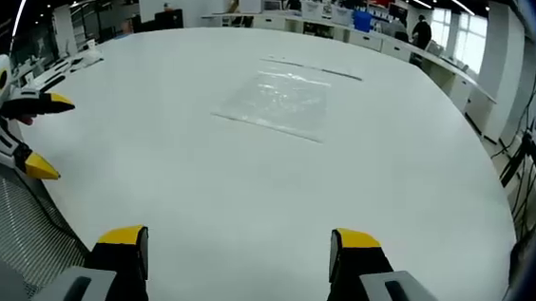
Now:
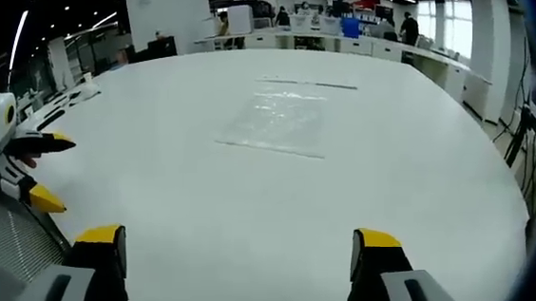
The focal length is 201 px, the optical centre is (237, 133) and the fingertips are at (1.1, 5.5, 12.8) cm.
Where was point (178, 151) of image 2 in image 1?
[177, 122]
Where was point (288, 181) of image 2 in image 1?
[286, 162]
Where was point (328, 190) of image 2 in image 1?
[325, 176]
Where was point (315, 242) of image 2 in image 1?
[308, 229]
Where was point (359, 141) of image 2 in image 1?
[360, 131]
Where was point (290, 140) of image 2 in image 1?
[292, 121]
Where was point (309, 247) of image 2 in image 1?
[301, 233]
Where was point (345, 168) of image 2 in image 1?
[344, 156]
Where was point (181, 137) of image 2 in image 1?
[181, 107]
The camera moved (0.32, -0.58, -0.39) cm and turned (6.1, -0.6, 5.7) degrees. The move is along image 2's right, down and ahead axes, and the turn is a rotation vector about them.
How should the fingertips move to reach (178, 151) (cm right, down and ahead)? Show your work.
Match in image 1: (177, 122)
Lens distortion: small
Corrected for the turn = (177, 122) rotated by (-6.1, 0.6, -5.7) degrees = (179, 149)
Parallax in y = 149 - 151 = -2 px, too small to triangulate
Depth ≈ 31.1 cm
Right of the camera ≈ -9.5 cm
Down from the camera ≈ 2.9 cm
Offset = (right, down, depth) - fingertips = (-9.5, 2.9, 31.1) - (1.1, 5.5, 12.8) = (-10.6, -2.6, 18.3) cm
If I closed now, would that point be between the fingertips? no
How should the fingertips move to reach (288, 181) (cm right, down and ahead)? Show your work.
Match in image 1: (286, 162)
Lens distortion: small
Corrected for the turn = (286, 162) rotated by (-6.1, 0.6, -5.7) degrees = (293, 179)
Parallax in x = 293 - 288 = 5 px, too small to triangulate
Depth ≈ 23.3 cm
Right of the camera ≈ 6.1 cm
Down from the camera ≈ 5.9 cm
Offset = (right, down, depth) - fingertips = (6.1, 5.9, 23.3) - (1.1, 5.5, 12.8) = (5.0, 0.4, 10.5) cm
If I closed now, would that point be between the fingertips? no
